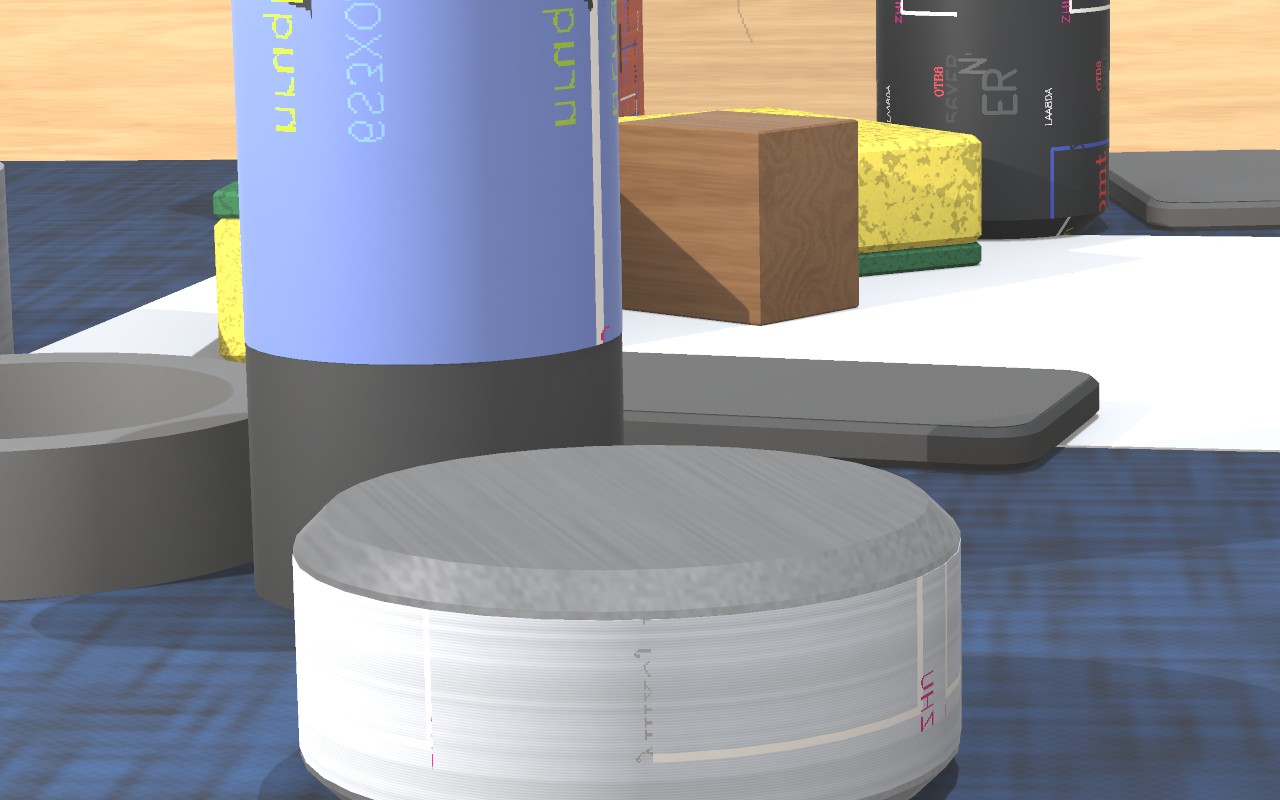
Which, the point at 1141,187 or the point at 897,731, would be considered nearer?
the point at 897,731

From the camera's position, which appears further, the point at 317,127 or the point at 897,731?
the point at 317,127

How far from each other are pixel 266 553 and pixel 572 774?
5.78 inches

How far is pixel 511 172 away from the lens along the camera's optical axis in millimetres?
506

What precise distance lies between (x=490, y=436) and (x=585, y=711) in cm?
12.5

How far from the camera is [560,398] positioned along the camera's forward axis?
51.7 centimetres

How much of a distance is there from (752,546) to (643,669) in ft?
0.075

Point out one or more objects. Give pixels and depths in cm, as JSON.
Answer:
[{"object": "can", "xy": [629, 629], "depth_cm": 38.9}]

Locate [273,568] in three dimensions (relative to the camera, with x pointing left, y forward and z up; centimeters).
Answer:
(5.7, 52.7, -2.6)

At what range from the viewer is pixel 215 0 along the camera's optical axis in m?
1.246

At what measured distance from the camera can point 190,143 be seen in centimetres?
125.7

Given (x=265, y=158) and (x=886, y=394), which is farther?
(x=886, y=394)

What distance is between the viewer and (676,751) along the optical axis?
39.2 centimetres

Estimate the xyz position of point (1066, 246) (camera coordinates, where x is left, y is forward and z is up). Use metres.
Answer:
(-0.117, 0.924, 0.042)

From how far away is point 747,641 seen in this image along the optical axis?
392 mm

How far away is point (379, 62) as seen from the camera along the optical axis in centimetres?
50.0

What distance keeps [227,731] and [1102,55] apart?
54.0 centimetres

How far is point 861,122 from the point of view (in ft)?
3.034
